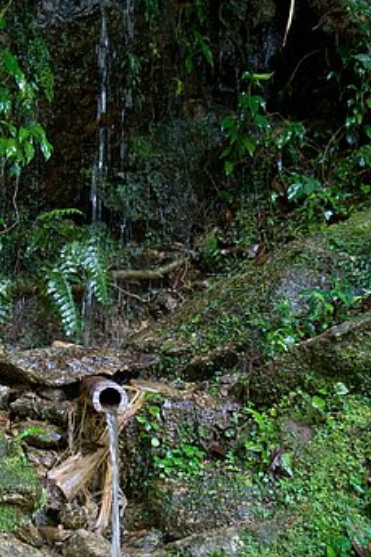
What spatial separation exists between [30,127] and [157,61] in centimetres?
167

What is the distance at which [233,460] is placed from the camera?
427 cm

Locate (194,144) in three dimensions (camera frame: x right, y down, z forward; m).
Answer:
(0.08, -1.30, 7.68)

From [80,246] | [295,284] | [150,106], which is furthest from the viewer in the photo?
[150,106]

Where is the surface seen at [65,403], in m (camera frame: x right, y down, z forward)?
(-0.75, 0.77, 4.93)

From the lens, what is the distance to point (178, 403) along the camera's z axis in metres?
4.52

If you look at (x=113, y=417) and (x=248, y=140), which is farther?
(x=248, y=140)

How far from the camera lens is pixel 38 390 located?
16.6ft

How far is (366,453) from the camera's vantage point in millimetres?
4176

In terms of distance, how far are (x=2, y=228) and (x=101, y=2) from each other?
239 cm

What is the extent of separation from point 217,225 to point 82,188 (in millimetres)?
1375

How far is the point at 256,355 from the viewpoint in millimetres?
4924

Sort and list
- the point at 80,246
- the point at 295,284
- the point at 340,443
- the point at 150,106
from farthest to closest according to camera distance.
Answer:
the point at 150,106
the point at 80,246
the point at 295,284
the point at 340,443

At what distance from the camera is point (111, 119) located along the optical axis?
300 inches

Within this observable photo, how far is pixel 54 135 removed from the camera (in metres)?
7.47

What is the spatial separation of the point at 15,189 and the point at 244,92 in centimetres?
246

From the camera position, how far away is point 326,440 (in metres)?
4.26

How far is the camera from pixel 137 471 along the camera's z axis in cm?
436

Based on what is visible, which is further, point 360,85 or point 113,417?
point 360,85

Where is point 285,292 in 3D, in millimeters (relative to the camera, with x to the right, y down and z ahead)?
(657, 88, 5356)

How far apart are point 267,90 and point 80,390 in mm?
4246

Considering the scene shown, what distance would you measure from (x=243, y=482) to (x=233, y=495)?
9 centimetres

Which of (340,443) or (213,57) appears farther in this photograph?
(213,57)
